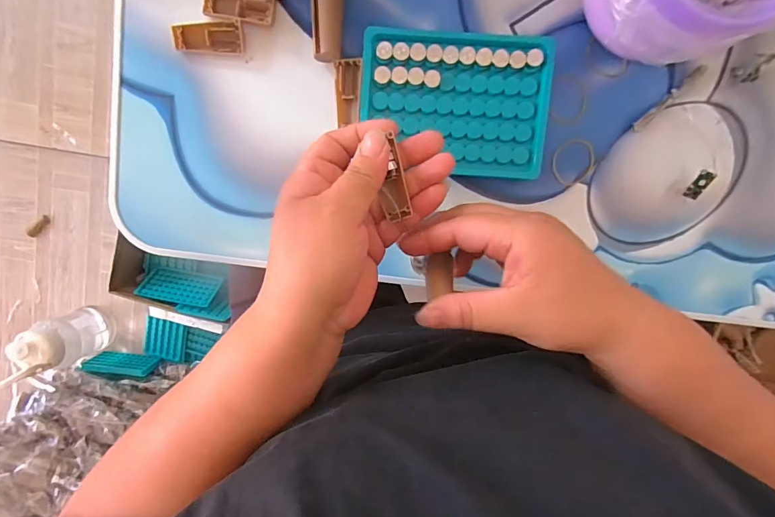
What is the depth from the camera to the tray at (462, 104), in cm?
29.7
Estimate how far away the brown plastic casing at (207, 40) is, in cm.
29.6
